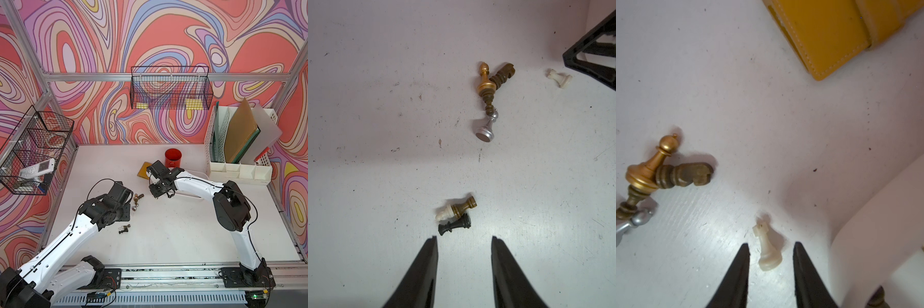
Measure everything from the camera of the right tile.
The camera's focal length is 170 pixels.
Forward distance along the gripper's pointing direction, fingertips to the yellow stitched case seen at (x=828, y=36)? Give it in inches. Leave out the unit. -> 2.9
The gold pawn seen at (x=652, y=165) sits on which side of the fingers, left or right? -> left
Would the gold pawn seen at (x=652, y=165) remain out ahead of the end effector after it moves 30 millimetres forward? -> yes
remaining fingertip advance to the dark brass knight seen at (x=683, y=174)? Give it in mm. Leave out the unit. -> 44
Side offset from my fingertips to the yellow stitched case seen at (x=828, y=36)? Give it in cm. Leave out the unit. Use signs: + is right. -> 3.7
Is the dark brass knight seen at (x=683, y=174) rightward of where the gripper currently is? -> no
